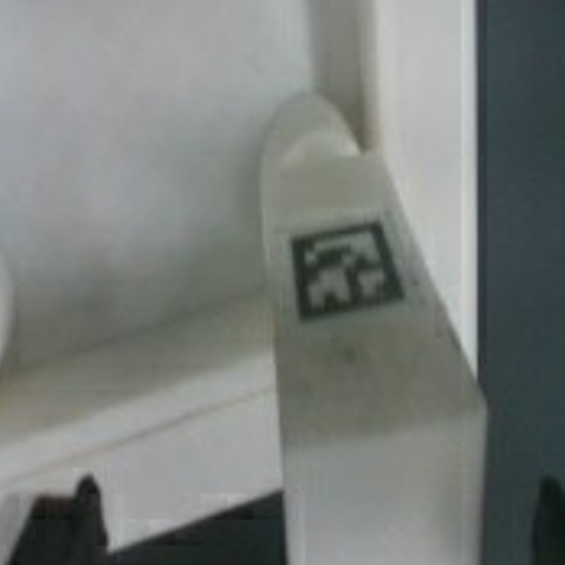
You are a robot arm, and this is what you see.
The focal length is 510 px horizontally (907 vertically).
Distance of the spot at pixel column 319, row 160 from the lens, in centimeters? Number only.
13.9
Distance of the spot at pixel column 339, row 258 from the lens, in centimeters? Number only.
10.5
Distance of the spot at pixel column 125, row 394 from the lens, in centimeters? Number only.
15.4
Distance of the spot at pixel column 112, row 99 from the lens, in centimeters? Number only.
15.7
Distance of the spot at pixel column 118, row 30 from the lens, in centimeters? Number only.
15.3
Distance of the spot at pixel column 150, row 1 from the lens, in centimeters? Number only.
15.2
